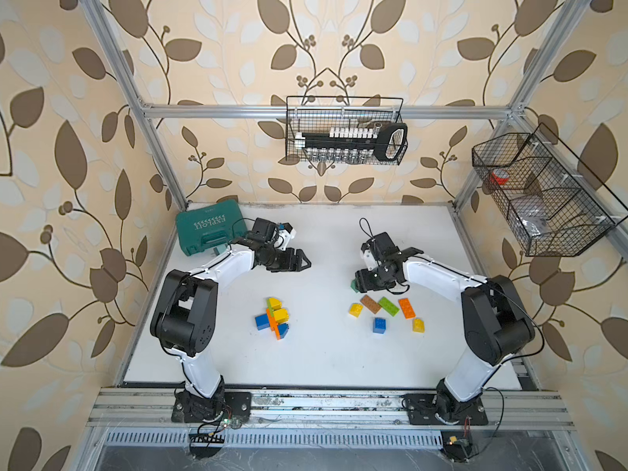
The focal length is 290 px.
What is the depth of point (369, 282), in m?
0.845
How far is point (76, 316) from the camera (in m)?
0.696
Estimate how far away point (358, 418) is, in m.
0.743
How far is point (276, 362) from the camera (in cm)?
86.5
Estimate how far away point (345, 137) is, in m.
0.835
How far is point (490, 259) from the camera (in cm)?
108.0
